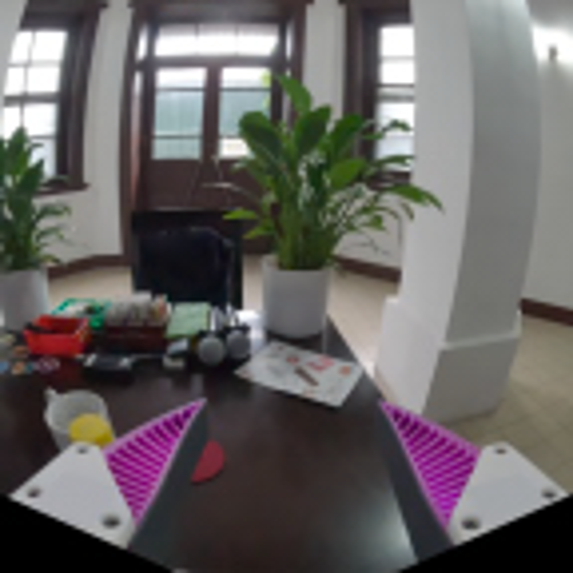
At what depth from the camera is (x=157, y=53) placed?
9.745ft

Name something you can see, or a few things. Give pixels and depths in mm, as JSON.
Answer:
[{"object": "dark table", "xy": [260, 463], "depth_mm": 428}, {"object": "clutter", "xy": [129, 332], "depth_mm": 695}]

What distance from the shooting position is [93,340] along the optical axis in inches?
27.08

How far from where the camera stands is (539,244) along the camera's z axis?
2321mm

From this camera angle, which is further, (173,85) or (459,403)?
(173,85)

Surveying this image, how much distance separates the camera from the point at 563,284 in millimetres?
2209

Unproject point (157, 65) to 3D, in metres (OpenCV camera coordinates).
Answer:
(-1.405, -2.360, 3.009)

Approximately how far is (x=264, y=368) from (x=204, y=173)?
3.321 m

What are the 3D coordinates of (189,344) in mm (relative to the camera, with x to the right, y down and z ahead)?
(-188, 112, 650)

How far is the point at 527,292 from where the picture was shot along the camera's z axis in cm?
249.2

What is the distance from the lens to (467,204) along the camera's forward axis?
1089 millimetres

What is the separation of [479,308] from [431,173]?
0.585m

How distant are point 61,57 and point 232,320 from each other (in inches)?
147.44

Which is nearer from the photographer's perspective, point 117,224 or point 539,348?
point 539,348

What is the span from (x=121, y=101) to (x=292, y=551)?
3683 mm

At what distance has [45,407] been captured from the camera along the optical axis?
46.3cm

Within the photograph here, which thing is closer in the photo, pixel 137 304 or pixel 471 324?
pixel 137 304

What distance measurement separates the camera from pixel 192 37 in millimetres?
2977
